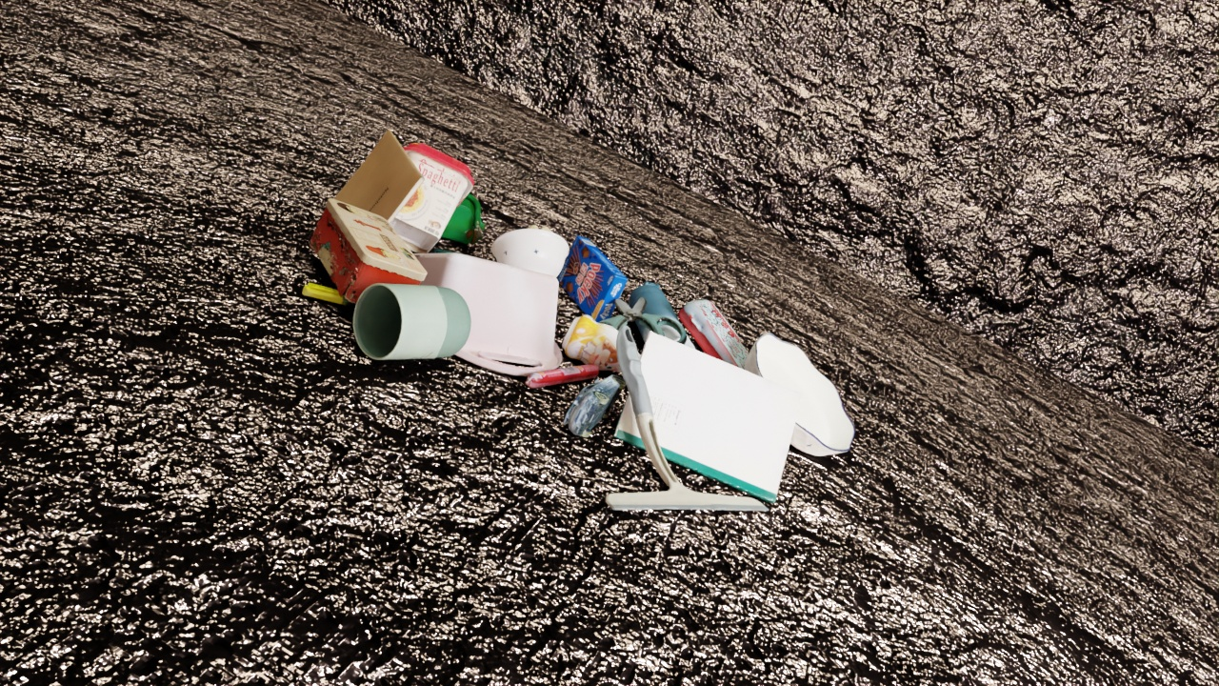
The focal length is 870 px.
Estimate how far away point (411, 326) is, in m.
0.930
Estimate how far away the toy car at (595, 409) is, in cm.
101.1
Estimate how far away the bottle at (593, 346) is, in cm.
117.0
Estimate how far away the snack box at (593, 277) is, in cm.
139.5
